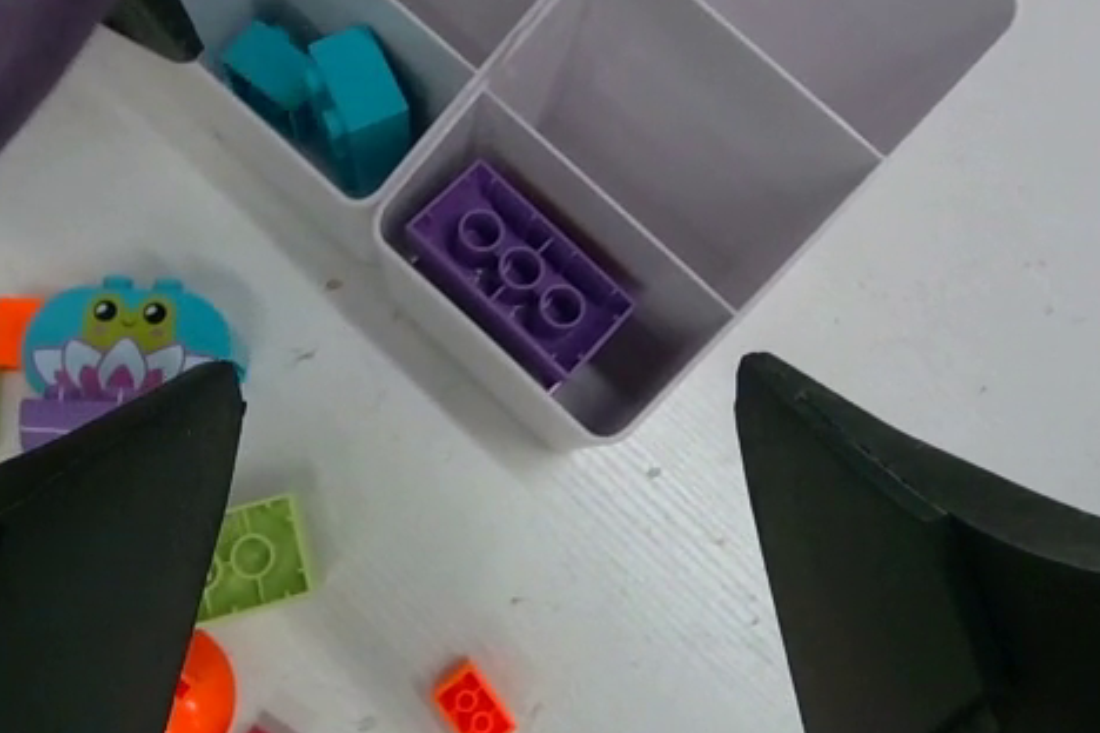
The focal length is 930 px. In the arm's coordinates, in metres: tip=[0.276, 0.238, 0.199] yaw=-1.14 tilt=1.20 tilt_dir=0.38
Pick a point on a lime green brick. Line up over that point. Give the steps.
Lime green brick: pixel (262, 567)
Spot straight below the gripper: (446, 482)
Error right in the picture ≈ -0.056 m
Error up in the picture ≈ -0.027 m
Picture right, in the arm's axes = (cos(yaw), sin(yaw)) = (cos(-1.14), sin(-1.14)) = (0.418, -0.909)
Picture up, in the arm's axes = (-sin(yaw), cos(yaw)) = (0.909, 0.418)
Move = error right × picture right + error up × picture up = -0.056 × (0.418, -0.909) + (-0.027) × (0.909, 0.418) = (-0.048, 0.040) m
Target = tip + move = (0.276, 0.238) + (-0.048, 0.040) = (0.228, 0.278) m
Distance to move = √((-0.048)² + 0.040²) = 0.062 m
Lined up already (within 0.02 m)? 0.062 ≥ 0.02, so no
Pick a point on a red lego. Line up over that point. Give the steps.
Red lego: pixel (471, 708)
Spot straight below the gripper: (446, 482)
Error right in the picture ≈ 0.008 m
Error up in the picture ≈ -0.069 m
Picture right, in the arm's axes = (cos(yaw), sin(yaw)) = (cos(-1.14), sin(-1.14)) = (0.418, -0.909)
Picture up, in the arm's axes = (-sin(yaw), cos(yaw)) = (0.909, 0.418)
Move = error right × picture right + error up × picture up = 0.008 × (0.418, -0.909) + (-0.069) × (0.909, 0.418) = (-0.059, -0.036) m
Target = tip + move = (0.276, 0.238) + (-0.059, -0.036) = (0.217, 0.202) m
Distance to move = √((-0.059)² + (-0.036)²) = 0.069 m
Lined up already (within 0.02 m)? 0.069 ≥ 0.02, so no
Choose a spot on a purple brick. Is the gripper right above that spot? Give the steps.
Purple brick: pixel (485, 245)
Spot straight below the gripper: (446, 482)
Error right in the picture ≈ 0.009 m
Error up in the picture ≈ 0.064 m
Picture right, in the arm's axes = (cos(yaw), sin(yaw)) = (cos(-1.14), sin(-1.14)) = (0.418, -0.909)
Picture up, in the arm's axes = (-sin(yaw), cos(yaw)) = (0.909, 0.418)
Move = error right × picture right + error up × picture up = 0.009 × (0.418, -0.909) + 0.064 × (0.909, 0.418) = (0.062, 0.019) m
Target = tip + move = (0.276, 0.238) + (0.062, 0.019) = (0.338, 0.257) m
Distance to move = √(0.062² + 0.019²) = 0.065 m
Lined up (within 0.02 m)? 0.065 ≥ 0.02, so no
